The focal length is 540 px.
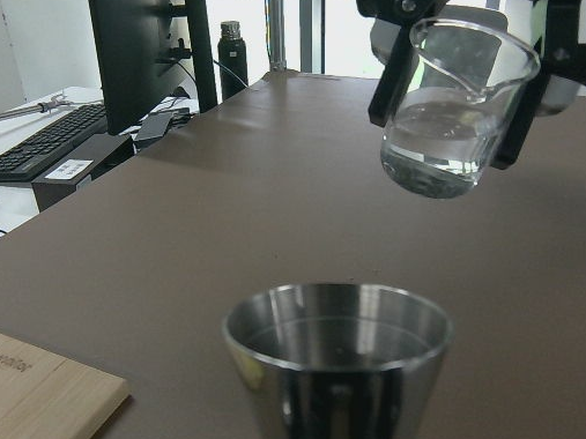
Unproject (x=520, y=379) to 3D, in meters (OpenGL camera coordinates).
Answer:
(0.192, -0.135, -0.454)

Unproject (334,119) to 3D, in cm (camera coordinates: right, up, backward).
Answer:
(8.0, 19.3, -103.4)

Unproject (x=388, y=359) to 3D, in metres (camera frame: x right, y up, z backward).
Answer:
(0.030, -0.044, -0.170)

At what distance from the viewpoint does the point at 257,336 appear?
0.537ft

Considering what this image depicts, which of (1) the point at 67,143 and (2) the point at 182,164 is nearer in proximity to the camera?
(2) the point at 182,164

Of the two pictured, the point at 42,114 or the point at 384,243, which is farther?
the point at 42,114

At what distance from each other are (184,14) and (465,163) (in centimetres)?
99.5

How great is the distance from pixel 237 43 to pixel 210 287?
0.868m

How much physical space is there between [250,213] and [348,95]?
21.66 inches

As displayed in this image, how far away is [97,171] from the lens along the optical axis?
0.965 m

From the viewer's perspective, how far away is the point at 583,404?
1.412 ft

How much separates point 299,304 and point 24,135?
1279 mm

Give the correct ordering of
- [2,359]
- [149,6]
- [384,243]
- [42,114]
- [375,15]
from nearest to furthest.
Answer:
[375,15] < [2,359] < [384,243] < [149,6] < [42,114]

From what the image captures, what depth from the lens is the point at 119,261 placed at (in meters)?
0.623

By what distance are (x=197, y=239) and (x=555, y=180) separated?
0.521 m

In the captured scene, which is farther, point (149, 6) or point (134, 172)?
point (149, 6)

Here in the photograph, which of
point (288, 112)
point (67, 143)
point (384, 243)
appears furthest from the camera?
point (67, 143)

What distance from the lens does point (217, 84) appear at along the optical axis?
1227 millimetres

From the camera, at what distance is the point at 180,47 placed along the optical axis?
114.6cm

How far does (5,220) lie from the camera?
916 millimetres

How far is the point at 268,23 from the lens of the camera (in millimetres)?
1280

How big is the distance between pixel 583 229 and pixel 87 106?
3.932 feet

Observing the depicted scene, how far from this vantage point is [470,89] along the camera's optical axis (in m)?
0.190
